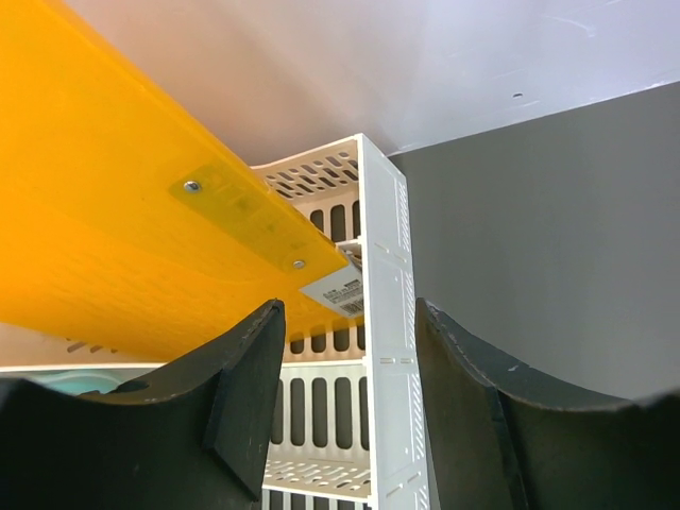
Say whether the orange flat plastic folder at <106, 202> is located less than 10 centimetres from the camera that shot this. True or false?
False

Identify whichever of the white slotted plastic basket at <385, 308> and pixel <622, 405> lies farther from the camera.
The white slotted plastic basket at <385, 308>

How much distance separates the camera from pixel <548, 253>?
30.5 centimetres

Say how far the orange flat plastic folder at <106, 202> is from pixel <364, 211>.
15.6 centimetres

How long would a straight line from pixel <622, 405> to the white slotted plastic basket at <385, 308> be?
25.2 centimetres

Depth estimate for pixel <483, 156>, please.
34.5 centimetres

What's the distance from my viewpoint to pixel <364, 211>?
28.7 centimetres

